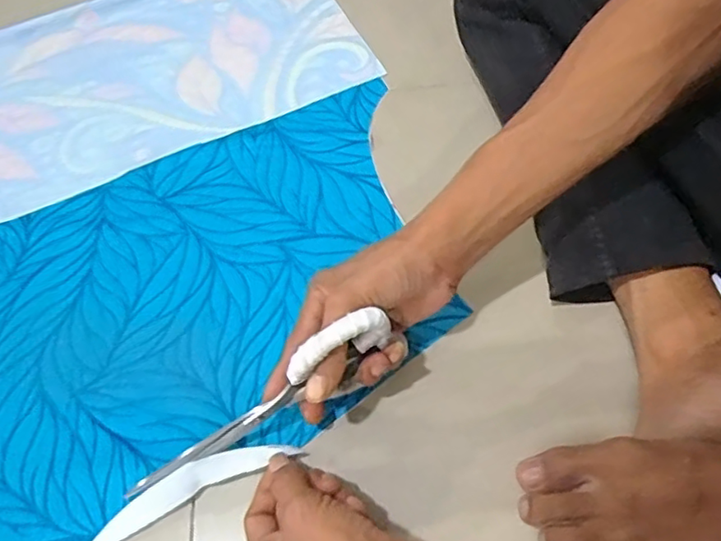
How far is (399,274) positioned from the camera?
14.43 inches

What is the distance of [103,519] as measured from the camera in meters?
0.404

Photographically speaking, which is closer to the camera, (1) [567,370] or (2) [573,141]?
(2) [573,141]

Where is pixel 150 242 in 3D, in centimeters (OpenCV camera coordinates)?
(-17.2, -2.3, 50.7)

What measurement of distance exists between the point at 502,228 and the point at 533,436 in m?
0.146

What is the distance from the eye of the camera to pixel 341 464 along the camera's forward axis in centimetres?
40.7

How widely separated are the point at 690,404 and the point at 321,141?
1.191 ft

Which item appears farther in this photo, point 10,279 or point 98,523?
point 10,279

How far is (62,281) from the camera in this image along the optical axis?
50.2cm

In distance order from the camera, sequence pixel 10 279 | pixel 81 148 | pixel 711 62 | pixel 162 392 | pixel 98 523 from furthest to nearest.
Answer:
pixel 81 148 → pixel 10 279 → pixel 162 392 → pixel 98 523 → pixel 711 62

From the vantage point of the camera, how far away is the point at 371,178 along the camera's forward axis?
1.696 ft

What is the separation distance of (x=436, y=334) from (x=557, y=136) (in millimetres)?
171

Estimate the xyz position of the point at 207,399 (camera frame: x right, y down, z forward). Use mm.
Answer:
(-109, 92, 436)

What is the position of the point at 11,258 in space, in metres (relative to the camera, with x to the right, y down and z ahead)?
(-0.289, -0.010, 0.521)

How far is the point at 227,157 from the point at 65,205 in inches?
5.69

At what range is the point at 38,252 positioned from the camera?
517mm

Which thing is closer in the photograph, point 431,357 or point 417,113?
point 431,357

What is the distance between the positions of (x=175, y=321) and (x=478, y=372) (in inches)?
9.26

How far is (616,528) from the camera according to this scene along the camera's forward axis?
31.9cm

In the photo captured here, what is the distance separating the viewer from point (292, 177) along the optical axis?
52.4 centimetres

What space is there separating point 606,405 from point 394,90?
0.338 metres

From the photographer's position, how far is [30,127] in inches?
23.14

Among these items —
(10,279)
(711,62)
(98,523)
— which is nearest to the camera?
(711,62)
